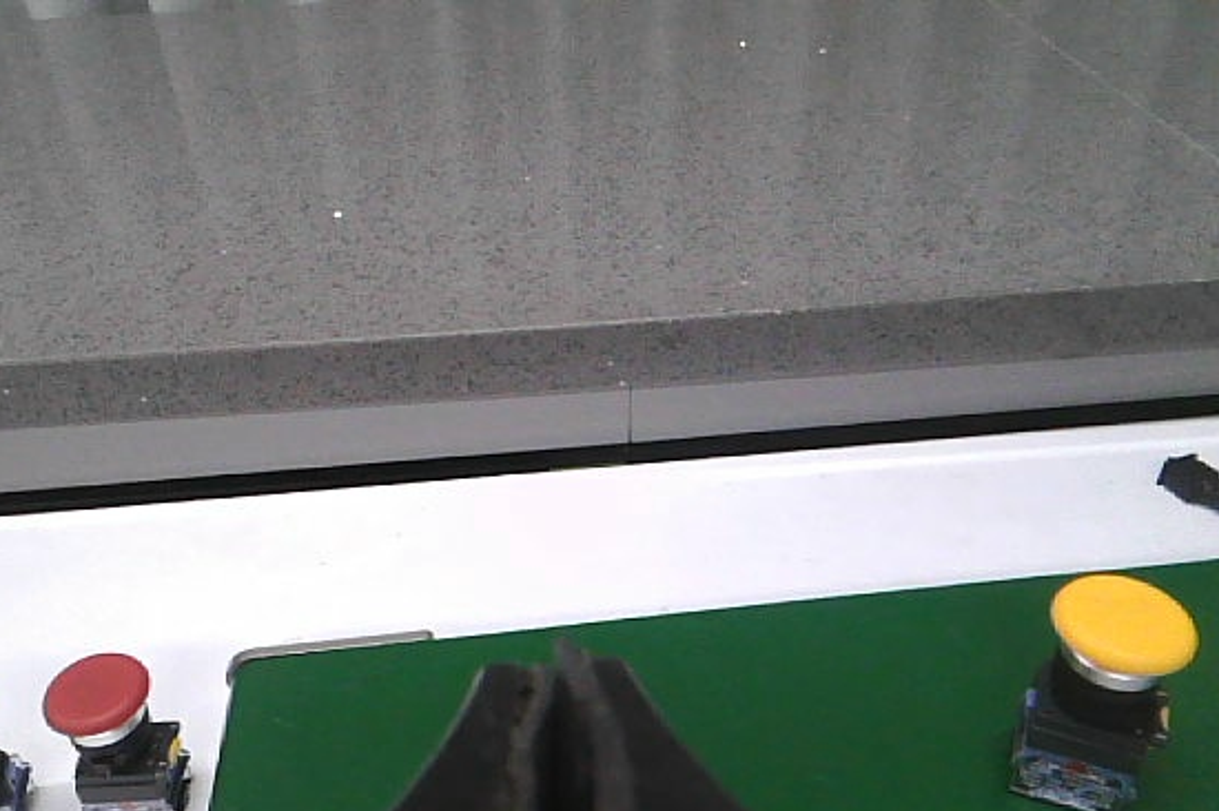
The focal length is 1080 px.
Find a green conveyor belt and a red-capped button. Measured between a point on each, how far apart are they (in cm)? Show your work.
Green conveyor belt: pixel (852, 719), depth ≈ 38.8 cm
Red-capped button: pixel (98, 692), depth ≈ 41.1 cm
Offset across the image ≈ 27.7 cm
Depth offset = 41.1 − 38.8 = 2.3 cm
Straight-line distance = √(offset across the image² + depth offset²) = √(27.7² + 2.3²) = 27.8 cm
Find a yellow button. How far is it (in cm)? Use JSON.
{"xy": [1124, 625], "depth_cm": 32.1}
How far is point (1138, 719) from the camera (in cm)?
32.8
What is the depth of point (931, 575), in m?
0.542
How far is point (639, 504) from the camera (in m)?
0.595
